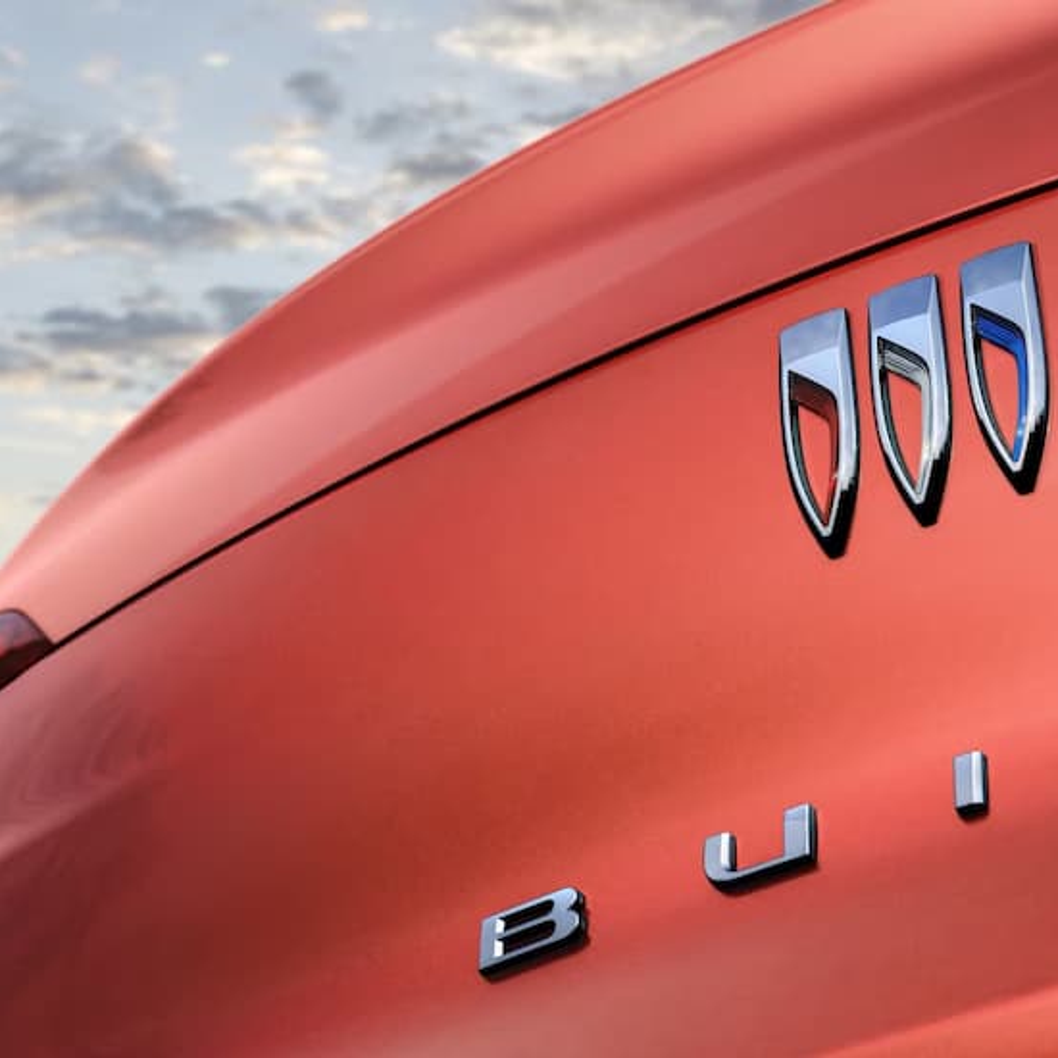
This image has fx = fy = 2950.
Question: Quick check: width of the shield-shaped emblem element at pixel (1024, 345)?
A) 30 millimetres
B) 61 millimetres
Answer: A) 30 millimetres

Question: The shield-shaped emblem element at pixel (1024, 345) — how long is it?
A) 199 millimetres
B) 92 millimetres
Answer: B) 92 millimetres

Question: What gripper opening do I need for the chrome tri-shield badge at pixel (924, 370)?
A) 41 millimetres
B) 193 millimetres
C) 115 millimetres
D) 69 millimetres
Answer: C) 115 millimetres

